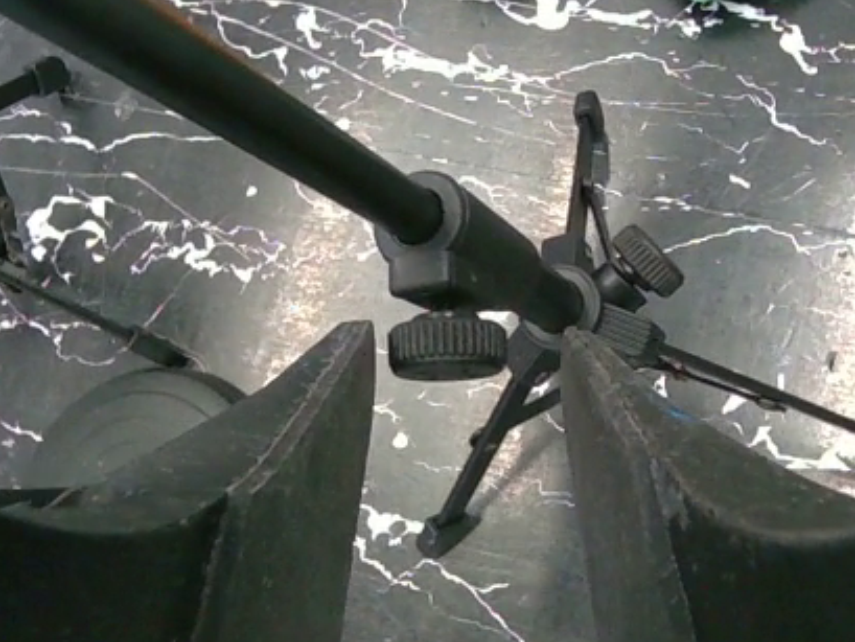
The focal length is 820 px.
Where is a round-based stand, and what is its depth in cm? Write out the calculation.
Location: (136, 410)
Edges: (25, 473), (205, 375)
Apparent size = √((205 − 25)² + (473 − 375)²) = 205 px
True size ≈ 8.2 cm
Depth = focal length × true size ÷ apparent size = 820 × 8.2 ÷ 205 = 32.8 cm
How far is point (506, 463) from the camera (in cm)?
30.3
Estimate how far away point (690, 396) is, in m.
0.298
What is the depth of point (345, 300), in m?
0.333
